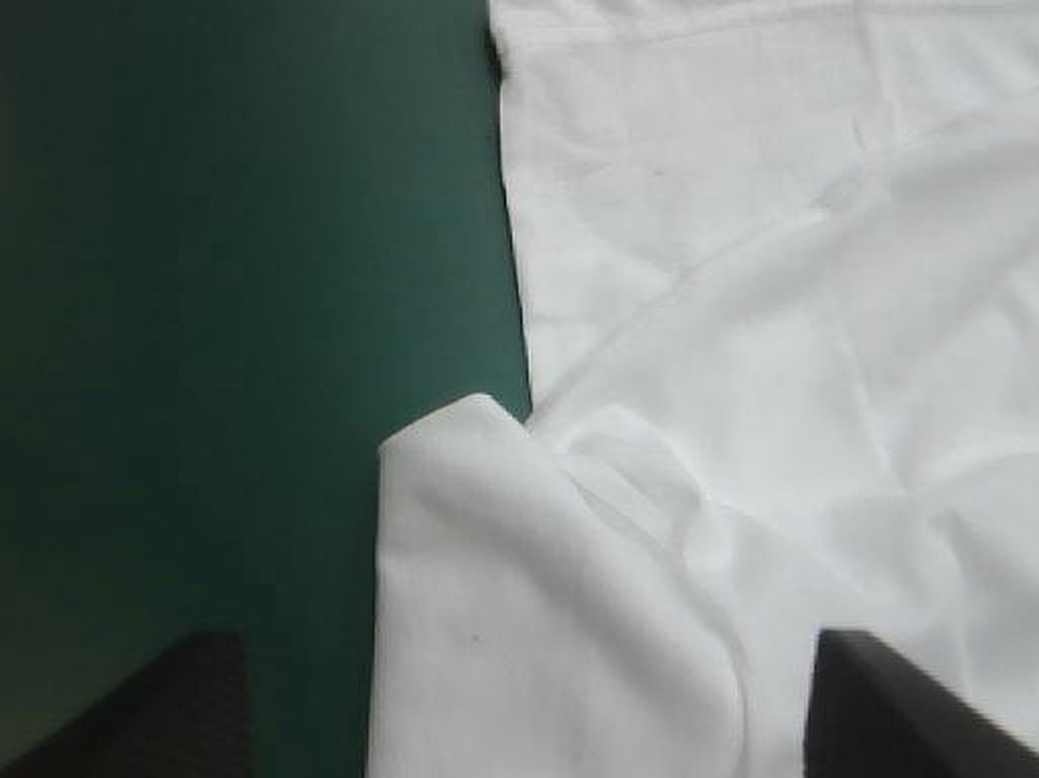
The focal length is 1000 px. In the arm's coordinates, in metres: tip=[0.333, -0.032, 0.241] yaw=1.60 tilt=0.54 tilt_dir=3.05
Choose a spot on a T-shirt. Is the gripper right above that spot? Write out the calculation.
T-shirt: at (555, 669)
Where the gripper would land: (490, 649)
Error right in the image ~ 0.019 m
Error up in the image ~ -0.007 m
Image right, in the arm's axes = (cos(yaw), sin(yaw)) = (cos(1.60), sin(1.60)) = (-0.029, 1.000)
Image up, in the arm's axes = (-sin(yaw), cos(yaw)) = (-1.000, -0.029)
Move = error right * image right + error up * image up = 0.019 * (-0.029, 1.000) + (-0.007) * (-1.000, -0.029) = (0.006, 0.019) m
New position = tip + move = (0.333, -0.032) + (0.006, 0.019) = (0.339, -0.013) m
Length of the move = sqrt(0.006**2 + 0.019**2) = 0.01992 m
Lined up (within 0.02 m)? 0.01992 < 0.02, so yes
